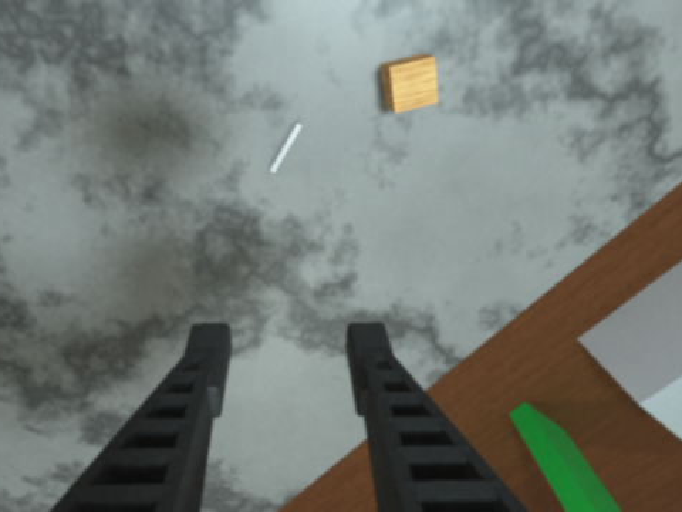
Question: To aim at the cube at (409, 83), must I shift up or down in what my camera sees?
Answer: The gripper should go up.

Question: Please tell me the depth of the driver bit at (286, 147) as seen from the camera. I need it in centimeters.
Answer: About 30.4 cm from the camera.

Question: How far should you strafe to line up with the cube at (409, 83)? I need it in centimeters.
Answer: 7.3 cm to the right or so.

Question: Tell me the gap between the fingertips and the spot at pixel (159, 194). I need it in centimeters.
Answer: The fingertips are 22.8 cm from the spot at pixel (159, 194).

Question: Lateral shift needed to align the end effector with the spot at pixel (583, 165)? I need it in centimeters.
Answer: About 21.6 cm to the right, I think.

